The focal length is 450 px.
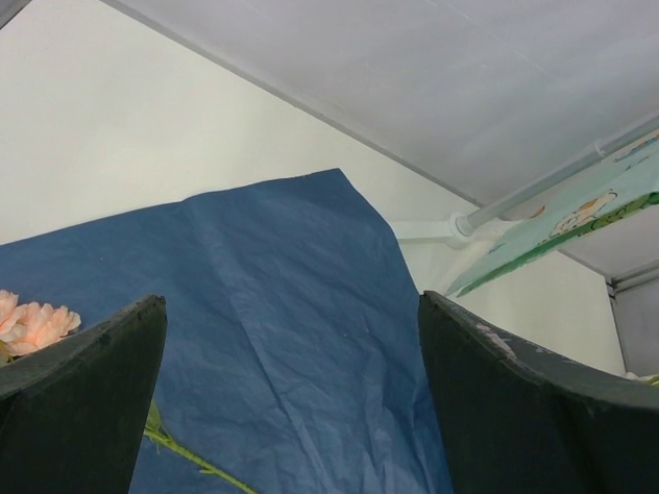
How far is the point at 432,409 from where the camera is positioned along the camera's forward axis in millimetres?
567

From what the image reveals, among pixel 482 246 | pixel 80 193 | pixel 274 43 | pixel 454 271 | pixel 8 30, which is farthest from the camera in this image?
pixel 482 246

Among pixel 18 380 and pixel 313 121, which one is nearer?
pixel 18 380

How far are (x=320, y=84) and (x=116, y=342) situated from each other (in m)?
0.680

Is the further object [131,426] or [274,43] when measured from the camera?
[274,43]

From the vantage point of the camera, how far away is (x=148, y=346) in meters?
0.127

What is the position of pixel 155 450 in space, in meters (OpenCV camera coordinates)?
(-0.161, 0.189, 0.403)

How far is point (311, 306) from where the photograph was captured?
56.2 centimetres

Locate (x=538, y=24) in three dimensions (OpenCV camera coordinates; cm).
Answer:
(27.2, -29.1, 60.7)

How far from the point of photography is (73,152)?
496 mm

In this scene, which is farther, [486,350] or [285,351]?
[285,351]

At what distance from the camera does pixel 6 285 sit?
1.315 ft

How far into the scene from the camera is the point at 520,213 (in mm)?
830

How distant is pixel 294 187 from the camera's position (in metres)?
0.637

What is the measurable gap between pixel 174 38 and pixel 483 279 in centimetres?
56.7

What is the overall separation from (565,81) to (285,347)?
54.5 cm

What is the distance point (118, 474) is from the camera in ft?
0.342

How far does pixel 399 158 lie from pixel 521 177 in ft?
0.716

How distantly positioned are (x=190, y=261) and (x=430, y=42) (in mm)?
449

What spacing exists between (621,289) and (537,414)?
1.079 m

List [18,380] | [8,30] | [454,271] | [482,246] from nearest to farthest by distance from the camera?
[18,380] → [8,30] → [454,271] → [482,246]

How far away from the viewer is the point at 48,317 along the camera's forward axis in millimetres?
362

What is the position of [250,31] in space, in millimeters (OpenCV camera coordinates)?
(-118, -321, 662)
